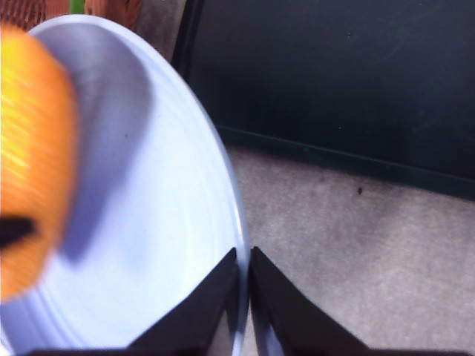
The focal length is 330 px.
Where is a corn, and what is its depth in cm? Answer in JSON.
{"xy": [33, 156], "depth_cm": 14.0}
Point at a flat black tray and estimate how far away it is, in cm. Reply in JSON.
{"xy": [333, 82], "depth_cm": 21.5}
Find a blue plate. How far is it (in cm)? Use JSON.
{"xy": [148, 222], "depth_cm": 16.8}
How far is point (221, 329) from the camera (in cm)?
7.9
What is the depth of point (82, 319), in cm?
18.7
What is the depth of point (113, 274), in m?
0.18
